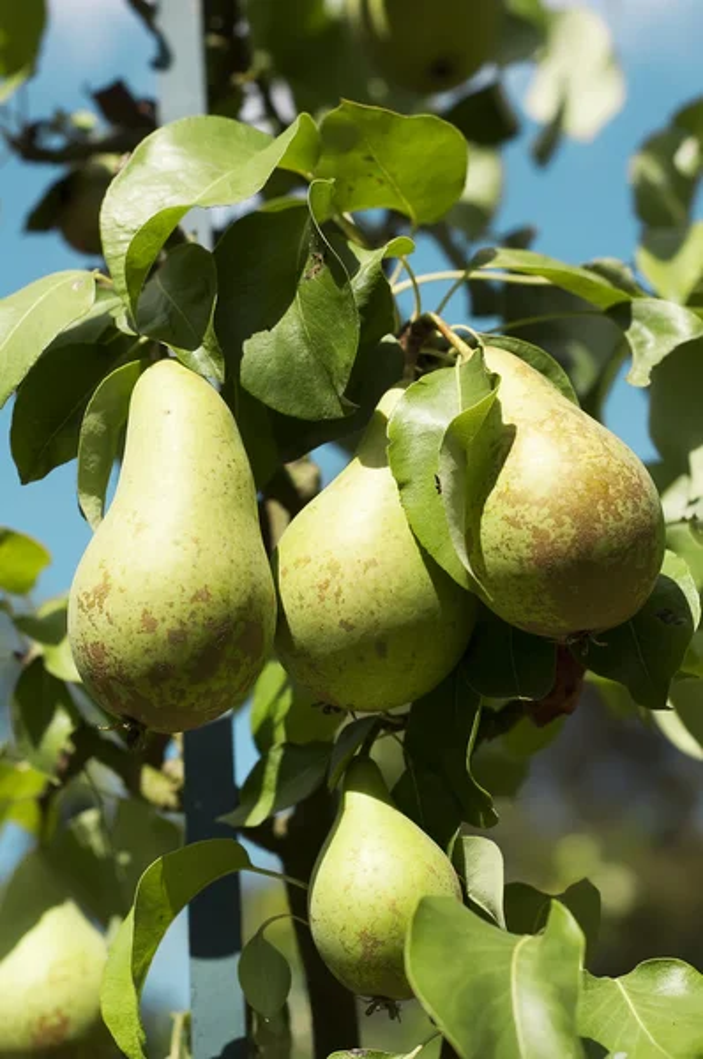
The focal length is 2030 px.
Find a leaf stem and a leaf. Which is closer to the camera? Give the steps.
Leaf stem: at (470, 276), depth ~ 72.5 cm
Leaf: at (302, 322), depth ~ 63.6 cm
Depths: 63.6 < 72.5
Answer: leaf
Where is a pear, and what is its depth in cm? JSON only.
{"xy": [175, 565], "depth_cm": 57.1}
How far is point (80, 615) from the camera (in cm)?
57.9
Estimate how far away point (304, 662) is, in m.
0.611
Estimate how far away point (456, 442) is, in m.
0.591
